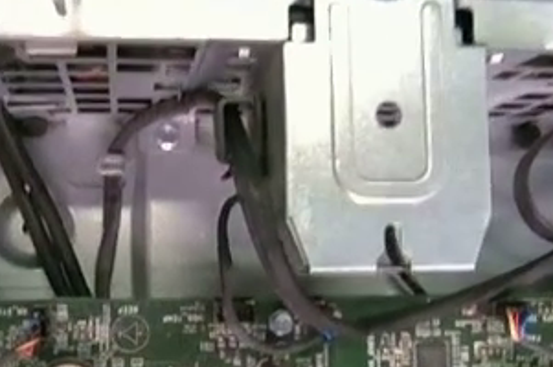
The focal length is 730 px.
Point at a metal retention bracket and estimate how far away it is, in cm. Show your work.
Location: (383, 129)
Edges: (281, 86), (485, 78)
Apparent span = √((485 - 281)² + (86 - 78)²) = 204 px
Real span ≈ 4.9 cm
Distance from the camera = focal length × real span / apparent span = 730 × 4.9 / 204 = 17.5 cm
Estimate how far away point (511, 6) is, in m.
0.176
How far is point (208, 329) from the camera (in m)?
0.248
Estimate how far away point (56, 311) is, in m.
0.244
